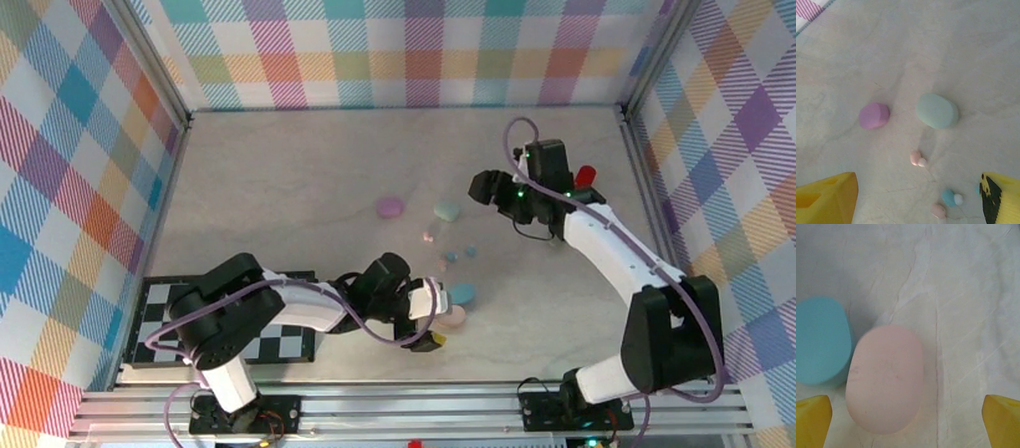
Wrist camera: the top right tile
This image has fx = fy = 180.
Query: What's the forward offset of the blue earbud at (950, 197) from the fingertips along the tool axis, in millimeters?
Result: About 92 mm along the axis.
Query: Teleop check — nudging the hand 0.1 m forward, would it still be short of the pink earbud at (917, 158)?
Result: Yes
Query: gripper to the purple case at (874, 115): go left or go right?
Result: It's left for the purple case at (874, 115).
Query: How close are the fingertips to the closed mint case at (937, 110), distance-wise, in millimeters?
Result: It's 146 mm.
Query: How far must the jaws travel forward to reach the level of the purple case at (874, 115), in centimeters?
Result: 20.3 cm along the approach axis.
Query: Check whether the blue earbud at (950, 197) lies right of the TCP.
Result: Yes
